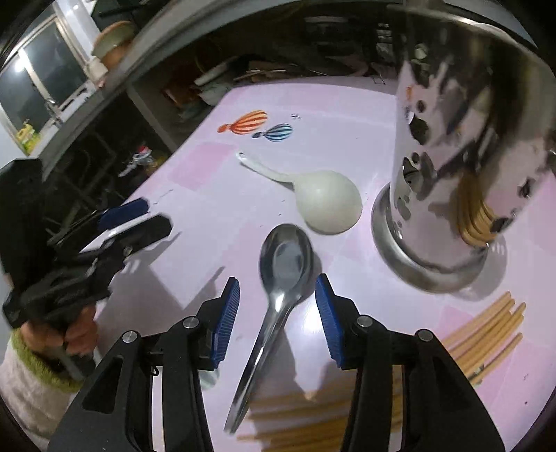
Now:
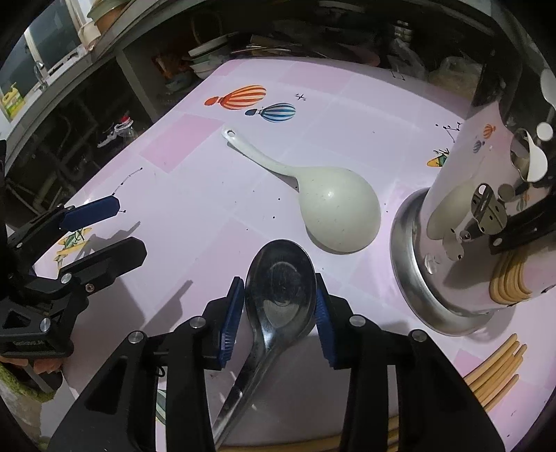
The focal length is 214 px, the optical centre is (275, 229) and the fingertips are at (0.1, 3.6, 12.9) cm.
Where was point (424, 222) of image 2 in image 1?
[391, 199]
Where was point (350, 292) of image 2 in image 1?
[341, 262]
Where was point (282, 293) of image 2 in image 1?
[287, 264]
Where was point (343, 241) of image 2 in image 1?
[332, 225]
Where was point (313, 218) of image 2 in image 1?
[308, 210]
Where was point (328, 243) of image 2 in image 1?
[321, 227]
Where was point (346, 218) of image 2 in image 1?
[334, 208]
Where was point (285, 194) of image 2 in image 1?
[286, 196]
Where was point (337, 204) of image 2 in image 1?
[326, 198]
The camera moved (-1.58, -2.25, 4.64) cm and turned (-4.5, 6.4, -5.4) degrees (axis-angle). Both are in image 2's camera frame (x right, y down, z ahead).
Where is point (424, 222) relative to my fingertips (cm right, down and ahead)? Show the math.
Same point in image 1: (391, 199)
Lens distortion: too large to triangulate
Estimated depth ≈ 11.6 cm
Right of the camera ≈ 9.8 cm
Down from the camera ≈ -0.5 cm
From the fingertips = (right, down, depth) - fingertips = (9.8, -0.5, 11.6) - (0.1, 3.6, 12.9) = (9.7, -4.1, -1.3) cm
Between the fingers? no
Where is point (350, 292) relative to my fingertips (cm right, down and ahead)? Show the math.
Same point in image 1: (341, 262)
Lens distortion: small
Corrected for the turn = (341, 262) rotated by (4.5, -6.4, 5.4) degrees = (313, 249)
Parallax in y = 249 - 292 = -43 px
Pixels from centre = 249 - 229 = 20 px
Depth = (focal length · move down - pixels from centre · move ahead) / parallax = (214 · (-2.25) - 20 · 4.64) / (-43) = (-481.5 - 92.8) / (-43) = -574.3 / (-43) = 13.4 cm
Right of the camera ≈ 5.1 cm
Down from the camera ≈ 4.2 cm
From the fingertips = (right, down, depth) - fingertips = (5.1, 4.2, 13.4) - (0.1, 3.6, 12.9) = (5.0, 0.6, 0.5) cm
Between the fingers? maybe
